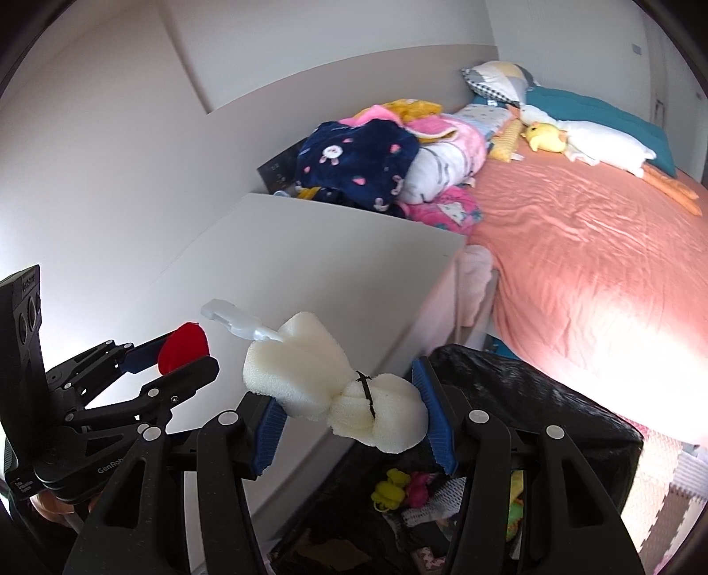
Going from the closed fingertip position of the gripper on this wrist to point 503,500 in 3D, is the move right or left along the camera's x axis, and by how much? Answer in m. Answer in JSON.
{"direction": "right", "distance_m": 0.032}

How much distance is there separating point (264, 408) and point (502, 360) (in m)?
0.28

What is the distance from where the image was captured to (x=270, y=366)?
0.10 metres

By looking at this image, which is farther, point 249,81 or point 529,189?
point 529,189

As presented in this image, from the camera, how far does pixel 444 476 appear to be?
34.8 centimetres

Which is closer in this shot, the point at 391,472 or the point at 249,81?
the point at 391,472

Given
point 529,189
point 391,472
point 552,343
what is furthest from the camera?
point 529,189

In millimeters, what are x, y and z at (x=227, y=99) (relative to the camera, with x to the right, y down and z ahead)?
(-271, -424, 418)

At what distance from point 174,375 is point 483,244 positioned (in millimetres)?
691

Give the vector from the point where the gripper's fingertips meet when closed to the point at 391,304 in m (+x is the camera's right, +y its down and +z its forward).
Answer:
(0.035, -0.030, 0.133)

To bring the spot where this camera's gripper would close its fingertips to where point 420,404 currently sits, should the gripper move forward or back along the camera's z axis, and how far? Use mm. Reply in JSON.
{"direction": "back", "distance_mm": 36}

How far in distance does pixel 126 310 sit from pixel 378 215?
537mm

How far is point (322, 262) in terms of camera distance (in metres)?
0.33

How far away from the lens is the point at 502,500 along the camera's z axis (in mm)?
41

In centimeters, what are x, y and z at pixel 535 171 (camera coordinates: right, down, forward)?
(68.8, -47.8, 78.2)

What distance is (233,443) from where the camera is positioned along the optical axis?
0.07m

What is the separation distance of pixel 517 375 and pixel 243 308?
338mm

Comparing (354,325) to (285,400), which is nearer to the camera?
(285,400)

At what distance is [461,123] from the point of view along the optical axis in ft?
2.33

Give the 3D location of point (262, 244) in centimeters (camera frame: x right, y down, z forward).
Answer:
(-14.2, -8.2, 39.7)

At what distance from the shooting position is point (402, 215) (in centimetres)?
55.4

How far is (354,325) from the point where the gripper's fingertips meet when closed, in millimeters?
129

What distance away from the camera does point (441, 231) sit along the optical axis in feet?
1.00

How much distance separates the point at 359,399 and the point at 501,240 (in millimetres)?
670

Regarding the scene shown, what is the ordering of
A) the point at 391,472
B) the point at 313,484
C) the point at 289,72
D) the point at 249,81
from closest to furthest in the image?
the point at 313,484, the point at 391,472, the point at 249,81, the point at 289,72

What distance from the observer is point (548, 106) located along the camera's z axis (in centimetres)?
90.4

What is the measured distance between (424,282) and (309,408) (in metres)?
0.20
